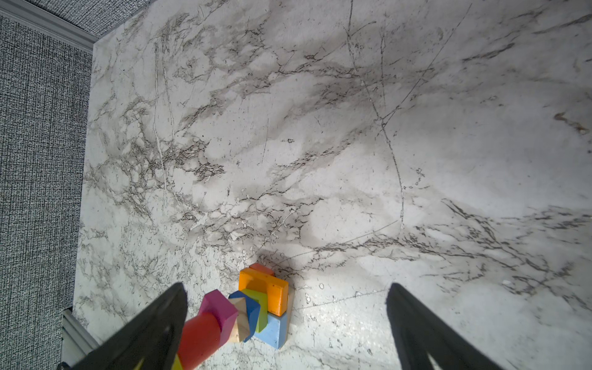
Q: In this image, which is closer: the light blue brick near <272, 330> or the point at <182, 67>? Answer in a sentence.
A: Of the light blue brick near <272, 330> and the point at <182, 67>, the lower depth value goes to the light blue brick near <272, 330>.
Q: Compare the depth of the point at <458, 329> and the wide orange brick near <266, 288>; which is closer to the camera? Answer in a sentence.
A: Of the wide orange brick near <266, 288> and the point at <458, 329>, the one nearer the lens is the point at <458, 329>.
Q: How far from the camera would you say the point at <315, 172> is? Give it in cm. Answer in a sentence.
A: From where the picture was taken, the point at <315, 172> is about 22.8 centimetres away.
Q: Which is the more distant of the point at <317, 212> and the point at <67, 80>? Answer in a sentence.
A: Ranking the point at <317, 212> and the point at <67, 80> by depth, the farther comes out as the point at <67, 80>.
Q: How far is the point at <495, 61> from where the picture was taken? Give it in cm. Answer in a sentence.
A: The point at <495, 61> has a depth from the camera of 15.8 centimetres.
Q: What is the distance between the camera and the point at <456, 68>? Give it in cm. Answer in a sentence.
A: The estimated depth of the point at <456, 68> from the camera is 17.0 centimetres.
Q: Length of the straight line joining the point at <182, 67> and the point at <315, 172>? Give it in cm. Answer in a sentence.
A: Measured point to point, the point at <182, 67> and the point at <315, 172> are 30.7 centimetres apart.
